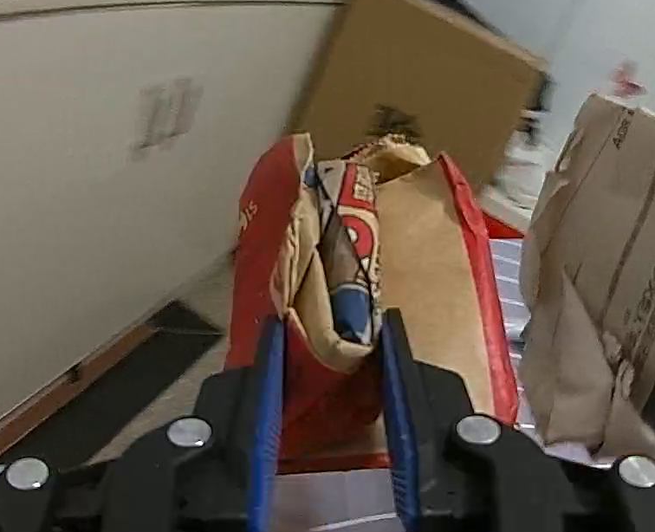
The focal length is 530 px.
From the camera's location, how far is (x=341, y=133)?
117.6 cm

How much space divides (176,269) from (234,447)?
110.5cm

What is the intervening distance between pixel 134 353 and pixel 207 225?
330 millimetres

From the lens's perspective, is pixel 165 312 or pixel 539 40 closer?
pixel 165 312

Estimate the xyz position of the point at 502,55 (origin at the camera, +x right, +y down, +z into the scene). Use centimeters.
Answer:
(35.5, -41.4, 97.1)

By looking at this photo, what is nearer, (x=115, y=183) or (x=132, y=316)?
(x=115, y=183)

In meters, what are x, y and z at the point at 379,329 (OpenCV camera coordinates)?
(0.011, 0.014, 0.114)

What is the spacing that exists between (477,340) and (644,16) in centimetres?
176.5

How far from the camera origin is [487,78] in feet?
3.295

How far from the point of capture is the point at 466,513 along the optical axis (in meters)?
0.067

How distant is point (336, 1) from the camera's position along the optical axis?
1.038m

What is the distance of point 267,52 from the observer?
919mm

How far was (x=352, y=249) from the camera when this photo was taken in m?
0.127

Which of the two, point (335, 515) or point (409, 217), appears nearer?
point (409, 217)

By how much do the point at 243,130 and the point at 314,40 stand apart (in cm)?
26.2

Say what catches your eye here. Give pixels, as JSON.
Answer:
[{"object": "newspaper", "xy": [644, 274]}]

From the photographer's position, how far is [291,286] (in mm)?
120

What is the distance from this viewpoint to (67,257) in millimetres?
740
